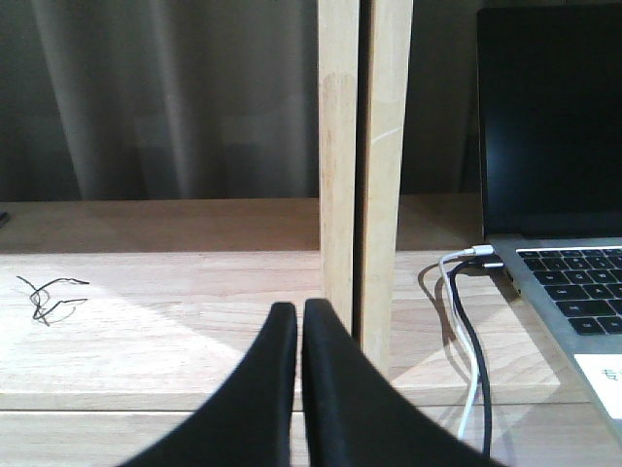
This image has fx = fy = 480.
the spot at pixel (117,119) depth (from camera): 621 mm
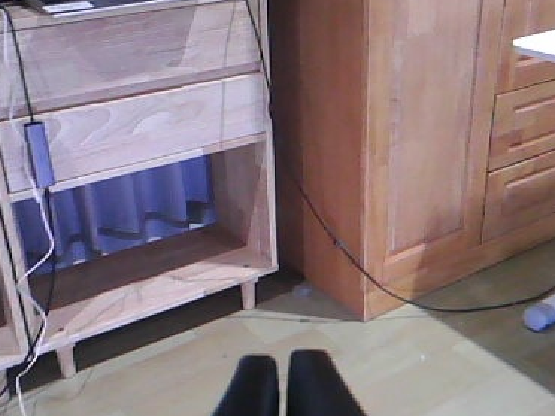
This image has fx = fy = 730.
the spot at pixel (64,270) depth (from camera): 1792 mm
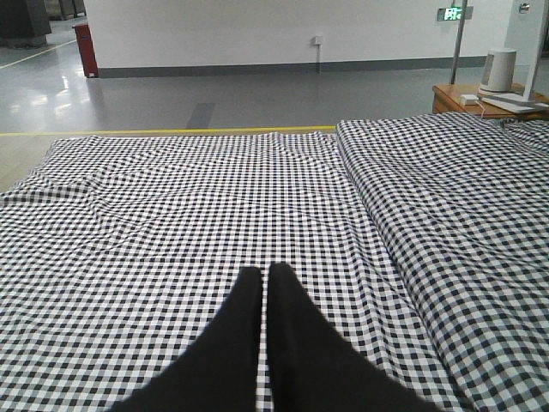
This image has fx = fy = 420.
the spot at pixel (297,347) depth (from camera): 77 mm
